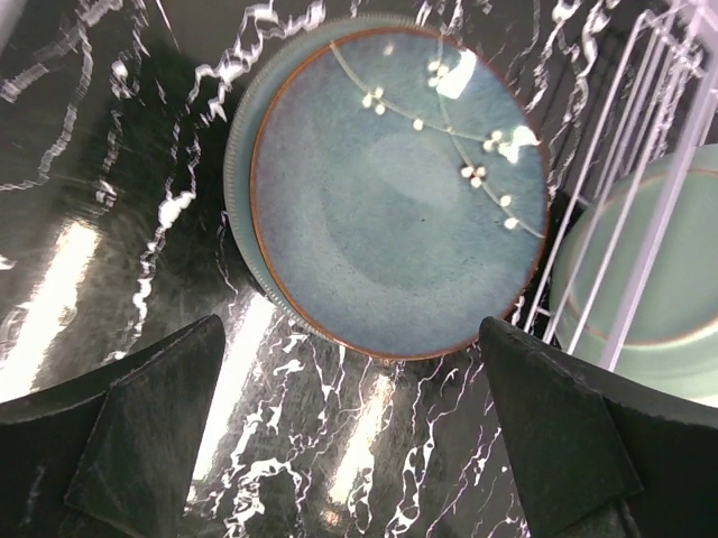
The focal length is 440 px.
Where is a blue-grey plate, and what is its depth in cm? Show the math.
Position in the image: (393, 191)
Opposite edges: (234, 122), (538, 251)
Span in pixels = sqrt((538 - 234)**2 + (251 - 122)**2) = 330 px
Physical span ~ 22.5 cm
Depth = focal length * physical span / span in pixels = 440 * 22.5 / 330 = 30.0 cm
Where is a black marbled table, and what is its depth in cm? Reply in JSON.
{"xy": [112, 224], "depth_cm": 26.4}
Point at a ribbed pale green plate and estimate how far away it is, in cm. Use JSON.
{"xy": [239, 191], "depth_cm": 25.2}
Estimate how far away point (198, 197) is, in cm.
28.2
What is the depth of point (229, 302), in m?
0.30
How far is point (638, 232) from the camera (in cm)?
31.8
